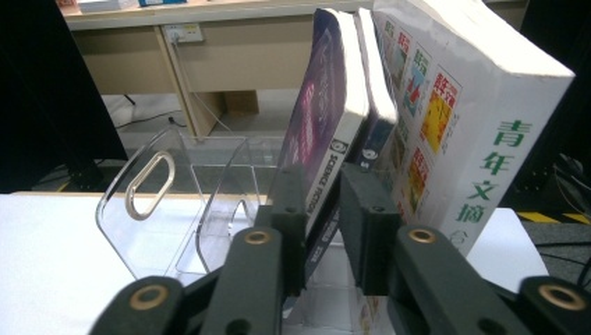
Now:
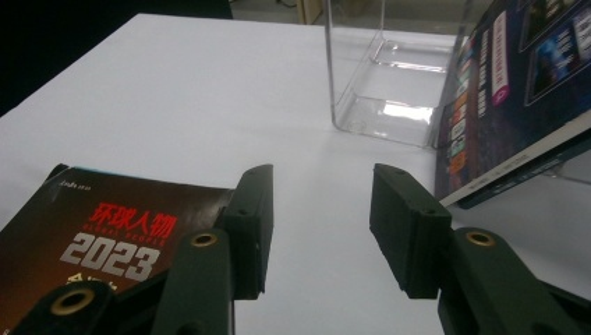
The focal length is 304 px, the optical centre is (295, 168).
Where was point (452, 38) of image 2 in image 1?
[262, 202]
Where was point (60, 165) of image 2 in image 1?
out of view
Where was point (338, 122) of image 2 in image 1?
hidden
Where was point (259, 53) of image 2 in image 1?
hidden
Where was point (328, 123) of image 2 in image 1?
hidden
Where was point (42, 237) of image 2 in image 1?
out of view
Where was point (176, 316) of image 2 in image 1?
on the gripper
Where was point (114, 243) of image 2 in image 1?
out of view
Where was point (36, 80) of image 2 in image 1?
out of view
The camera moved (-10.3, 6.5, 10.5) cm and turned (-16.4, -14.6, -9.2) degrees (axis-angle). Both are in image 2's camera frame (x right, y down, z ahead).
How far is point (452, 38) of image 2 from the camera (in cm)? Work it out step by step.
Match in image 1: (262, 202)
Lens distortion: small
With the camera's turn undone = (262, 202) rotated by (16.4, 14.6, 9.2) degrees = (342, 115)
Parallax in x = 342 - 452 = -110 px
Pixels from centre = 342 - 295 = 47 px
Depth = (focal length × move right - pixels from centre × move ahead) / parallax = (304 × (-10.3) - 47 × 10.5) / (-110) = (-3131.2 - 493.5) / (-110) = -3624.7 / (-110) = 33.0 cm
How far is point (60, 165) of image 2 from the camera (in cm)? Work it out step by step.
Match in image 1: out of view, so can't triangulate
Depth ≈ 29.1 cm
